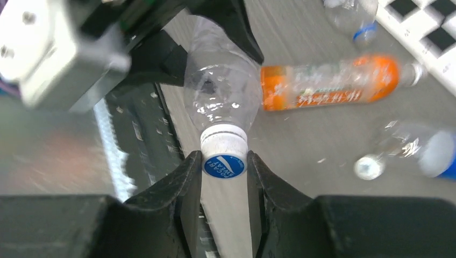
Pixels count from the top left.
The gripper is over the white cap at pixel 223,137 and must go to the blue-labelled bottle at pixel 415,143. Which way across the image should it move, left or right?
right
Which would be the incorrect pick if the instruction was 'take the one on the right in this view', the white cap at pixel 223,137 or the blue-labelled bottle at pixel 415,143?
the white cap
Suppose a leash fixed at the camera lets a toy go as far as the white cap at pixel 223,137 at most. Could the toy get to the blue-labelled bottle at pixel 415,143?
no
